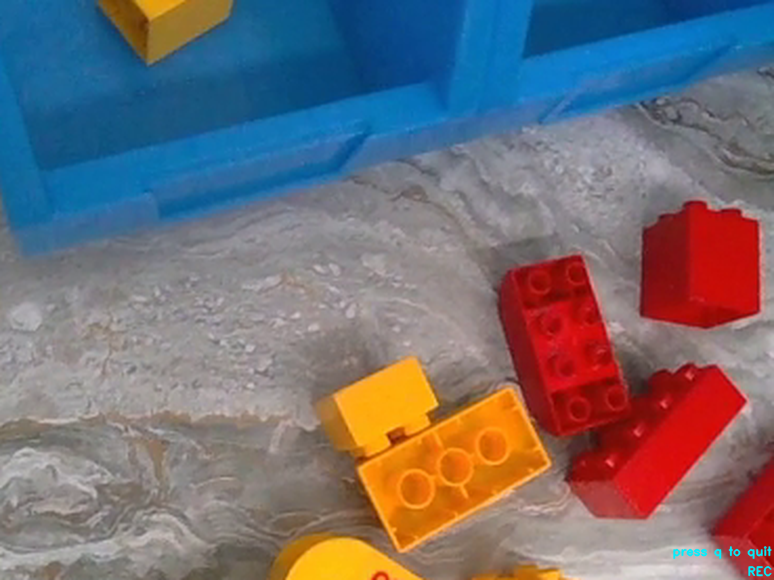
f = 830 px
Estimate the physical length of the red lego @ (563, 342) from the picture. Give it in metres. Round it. Roughly 0.06 metres.
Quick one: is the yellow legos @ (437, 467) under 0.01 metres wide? No.
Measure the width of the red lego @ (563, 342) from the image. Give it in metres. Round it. Roughly 0.04 metres.
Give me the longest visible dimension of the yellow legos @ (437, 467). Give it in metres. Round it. Roughly 0.06 metres.
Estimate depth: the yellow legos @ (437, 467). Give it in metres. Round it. Roughly 0.28 metres.
